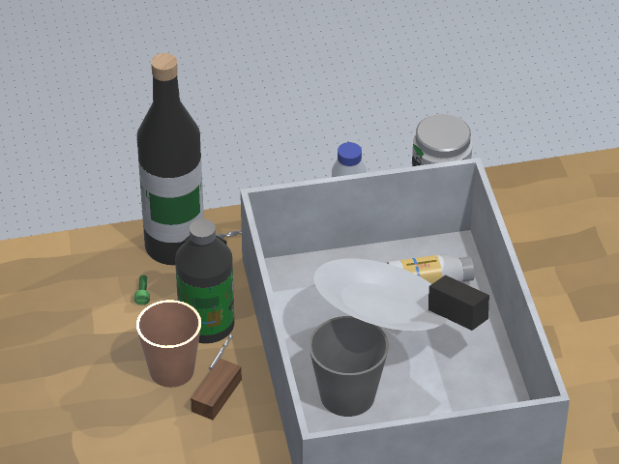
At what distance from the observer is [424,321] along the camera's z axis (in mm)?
2526

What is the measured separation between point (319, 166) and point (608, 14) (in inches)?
28.62

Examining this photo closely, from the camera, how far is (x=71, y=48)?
4.225 metres

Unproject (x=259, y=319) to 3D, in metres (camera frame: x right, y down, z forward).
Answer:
(-0.060, 0.105, 2.613)

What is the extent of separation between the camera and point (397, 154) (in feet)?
13.169

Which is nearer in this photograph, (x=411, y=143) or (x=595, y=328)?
(x=595, y=328)

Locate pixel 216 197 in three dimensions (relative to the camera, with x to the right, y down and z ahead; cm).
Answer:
(-16.9, -6.2, 393.1)

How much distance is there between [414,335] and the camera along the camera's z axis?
2620 mm

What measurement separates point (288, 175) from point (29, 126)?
0.505 metres

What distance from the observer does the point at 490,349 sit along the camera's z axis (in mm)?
2605

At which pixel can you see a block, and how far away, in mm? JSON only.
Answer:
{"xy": [458, 303], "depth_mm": 2508}

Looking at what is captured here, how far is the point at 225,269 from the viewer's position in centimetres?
254.4

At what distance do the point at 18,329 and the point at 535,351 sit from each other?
62.8cm

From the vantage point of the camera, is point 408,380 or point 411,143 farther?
point 411,143

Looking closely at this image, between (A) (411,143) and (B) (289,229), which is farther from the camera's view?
(A) (411,143)

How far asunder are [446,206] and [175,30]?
1.655 metres

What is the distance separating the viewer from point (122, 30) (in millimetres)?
4265

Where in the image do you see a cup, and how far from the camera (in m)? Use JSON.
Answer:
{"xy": [169, 341], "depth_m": 2.586}

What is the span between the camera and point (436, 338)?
8.586 feet
